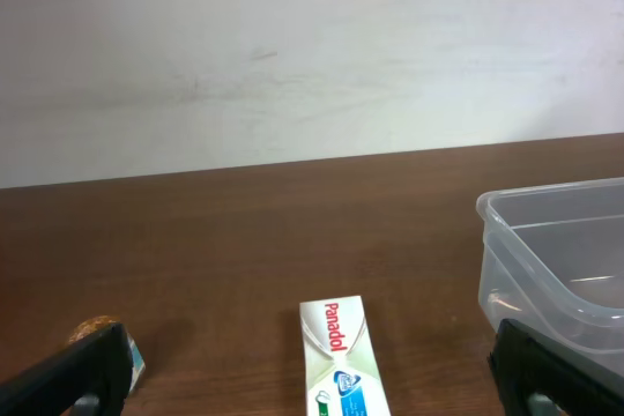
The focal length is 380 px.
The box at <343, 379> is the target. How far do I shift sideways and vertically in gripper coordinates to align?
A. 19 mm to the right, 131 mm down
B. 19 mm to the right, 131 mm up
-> A
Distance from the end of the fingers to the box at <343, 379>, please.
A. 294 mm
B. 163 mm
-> B
